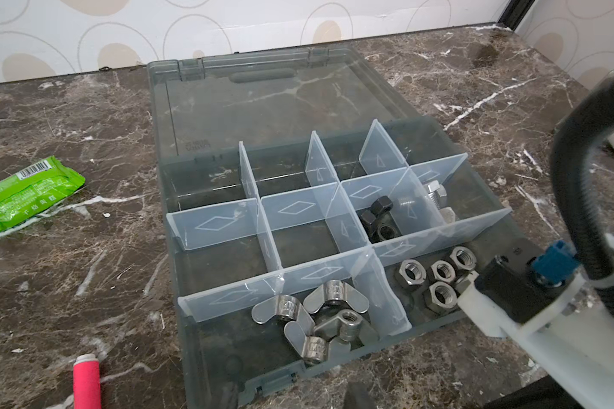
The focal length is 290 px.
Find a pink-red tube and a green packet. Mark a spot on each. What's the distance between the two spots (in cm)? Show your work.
Pink-red tube: at (85, 371), depth ≈ 20.4 cm
Green packet: at (45, 181), depth ≈ 26.9 cm
Offset across the image ≈ 16.0 cm
Depth offset = 26.9 - 20.4 = 6.5 cm
Distance = √(offset across the image² + depth offset²) = √(16.0² + 6.5²) = 17.3 cm
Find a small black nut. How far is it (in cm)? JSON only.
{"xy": [383, 205], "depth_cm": 29.2}
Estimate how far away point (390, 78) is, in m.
0.444
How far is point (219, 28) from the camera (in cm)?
43.7
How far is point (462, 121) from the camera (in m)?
0.411
